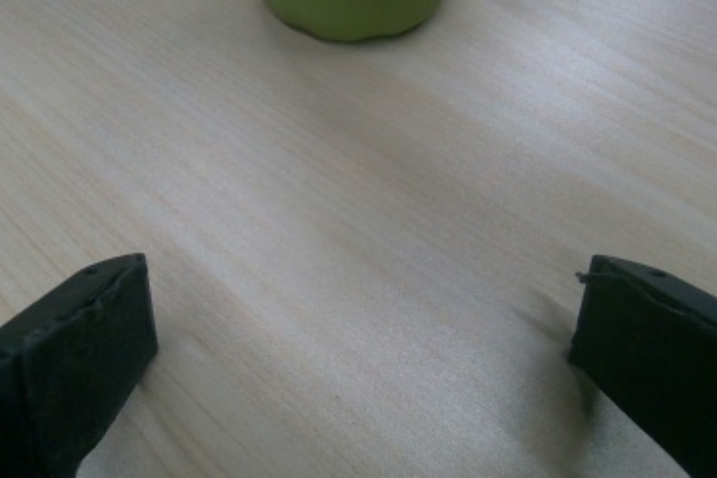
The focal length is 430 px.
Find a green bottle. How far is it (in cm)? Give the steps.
Location: (341, 20)
Opposite edges: (283, 20), (423, 20)
Size in the image = 423 - 283 = 140 px
Real size ≈ 4.4 cm
Depth = focal length · real size / size in the image = 430 · 4.4 / 140 = 13.5 cm
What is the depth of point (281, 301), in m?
0.102
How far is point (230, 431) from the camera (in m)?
0.090
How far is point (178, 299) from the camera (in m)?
0.102
